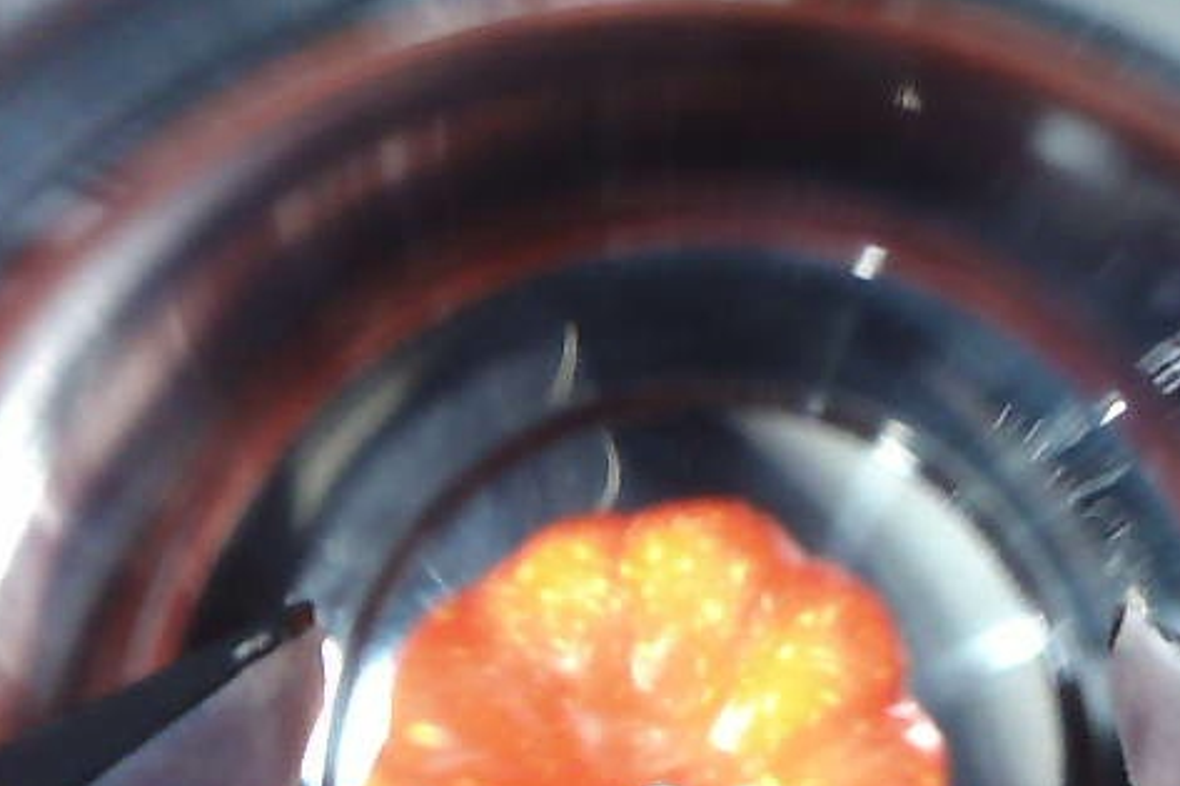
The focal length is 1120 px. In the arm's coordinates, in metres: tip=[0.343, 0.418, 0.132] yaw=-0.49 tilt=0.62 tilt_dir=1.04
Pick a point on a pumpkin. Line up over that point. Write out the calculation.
Pumpkin: at (654, 759)
Spot straight below the gripper: (717, 636)
Gap right in the image ≈ -0.007 m
Gap up in the image ≈ -0.014 m
Image right, in the arm's axes = (cos(yaw), sin(yaw)) = (cos(-0.49), sin(-0.49)) = (0.882, -0.471)
Image up, in the arm's axes = (-sin(yaw), cos(yaw)) = (0.471, 0.882)
Move = gap right × image right + gap up × image up = -0.007 × (0.882, -0.471) + (-0.014) × (0.471, 0.882) = (-0.013, -0.009) m
Target = tip + move = (0.343, 0.418) + (-0.013, -0.009) = (0.330, 0.409) m
Length of the move = √((-0.013)² + (-0.009)²) = 0.016 m
Lined up before moving (within 0.02 m)? 0.016 < 0.02, so yes
